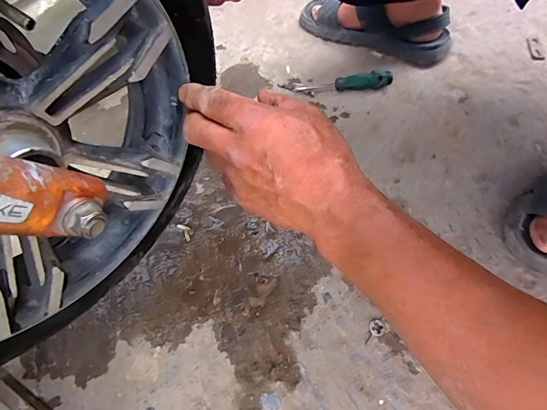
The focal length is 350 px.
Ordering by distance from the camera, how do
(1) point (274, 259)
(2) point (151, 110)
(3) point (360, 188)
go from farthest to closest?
1. (1) point (274, 259)
2. (2) point (151, 110)
3. (3) point (360, 188)

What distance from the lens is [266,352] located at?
42.1cm

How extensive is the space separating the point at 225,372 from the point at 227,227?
18.7cm

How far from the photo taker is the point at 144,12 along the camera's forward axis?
0.229 meters

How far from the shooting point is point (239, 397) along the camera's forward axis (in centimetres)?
40.2

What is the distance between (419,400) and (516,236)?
234 millimetres

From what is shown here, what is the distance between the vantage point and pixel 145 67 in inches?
9.65

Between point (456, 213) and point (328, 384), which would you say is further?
point (456, 213)

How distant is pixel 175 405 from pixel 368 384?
0.729ft

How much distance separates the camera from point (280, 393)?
40.1 centimetres

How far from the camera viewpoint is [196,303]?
1.486 feet

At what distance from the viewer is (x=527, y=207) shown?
46.3 cm

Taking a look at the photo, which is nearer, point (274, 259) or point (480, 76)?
point (274, 259)

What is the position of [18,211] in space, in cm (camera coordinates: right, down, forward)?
(-11.6, 0.3, 16.0)

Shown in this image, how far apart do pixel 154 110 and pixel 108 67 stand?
3.01 inches

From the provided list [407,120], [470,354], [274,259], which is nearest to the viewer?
[470,354]

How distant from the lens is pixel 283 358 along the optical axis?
416mm

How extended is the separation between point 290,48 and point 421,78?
9.87 inches

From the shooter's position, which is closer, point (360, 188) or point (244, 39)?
point (360, 188)

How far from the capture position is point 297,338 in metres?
0.426

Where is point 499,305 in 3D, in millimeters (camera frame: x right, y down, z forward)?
(105, 47, 163)

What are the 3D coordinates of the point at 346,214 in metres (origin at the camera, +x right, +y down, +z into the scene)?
(0.046, 0.006, 0.219)

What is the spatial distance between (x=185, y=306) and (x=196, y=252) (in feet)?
0.242
